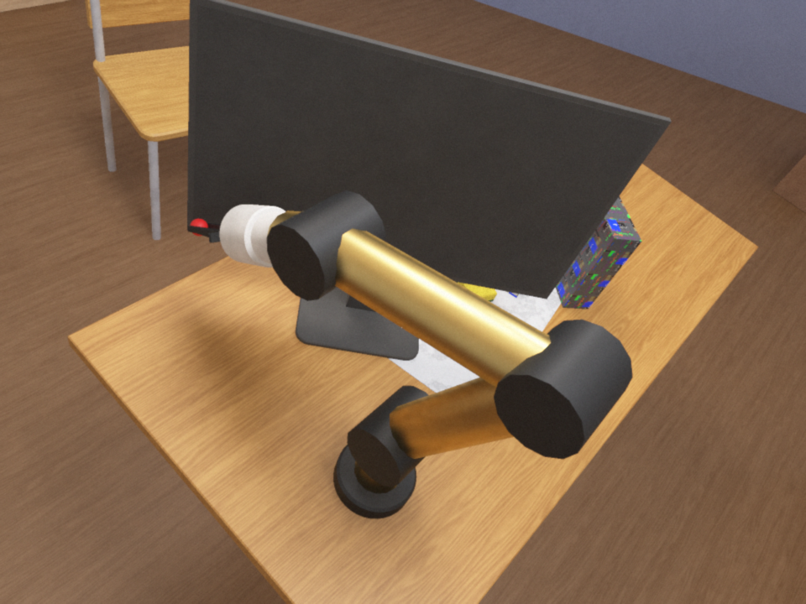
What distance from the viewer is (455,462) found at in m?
1.013

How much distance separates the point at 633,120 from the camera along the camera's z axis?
32.21 inches

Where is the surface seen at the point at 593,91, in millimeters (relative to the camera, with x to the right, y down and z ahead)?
(1145, -1271, 3799)

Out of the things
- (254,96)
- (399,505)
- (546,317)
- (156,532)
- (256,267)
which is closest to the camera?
(254,96)

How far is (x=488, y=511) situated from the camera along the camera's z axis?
0.975 meters

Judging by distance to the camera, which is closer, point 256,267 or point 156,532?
point 256,267

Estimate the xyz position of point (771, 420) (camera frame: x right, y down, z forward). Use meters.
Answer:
(1.444, 0.466, 2.476)

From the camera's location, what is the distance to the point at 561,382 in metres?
0.546

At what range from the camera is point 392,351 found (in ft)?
3.615

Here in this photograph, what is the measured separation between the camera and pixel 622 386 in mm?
592

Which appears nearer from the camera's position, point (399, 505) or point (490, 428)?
point (490, 428)

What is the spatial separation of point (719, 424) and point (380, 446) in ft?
6.692

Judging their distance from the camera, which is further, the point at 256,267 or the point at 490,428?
the point at 256,267

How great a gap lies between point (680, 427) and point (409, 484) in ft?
5.709

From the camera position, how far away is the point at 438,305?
2.048 ft

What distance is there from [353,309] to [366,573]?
1.482 feet

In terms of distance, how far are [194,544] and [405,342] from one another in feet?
3.077

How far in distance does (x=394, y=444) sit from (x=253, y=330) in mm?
392

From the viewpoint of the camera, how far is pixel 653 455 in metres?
2.218

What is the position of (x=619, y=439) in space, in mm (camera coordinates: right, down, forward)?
(760, 485, 2219)

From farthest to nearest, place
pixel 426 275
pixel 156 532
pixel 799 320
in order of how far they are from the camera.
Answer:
pixel 799 320 → pixel 156 532 → pixel 426 275

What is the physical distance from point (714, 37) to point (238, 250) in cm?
435.9

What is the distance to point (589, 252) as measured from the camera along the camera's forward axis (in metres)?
1.216
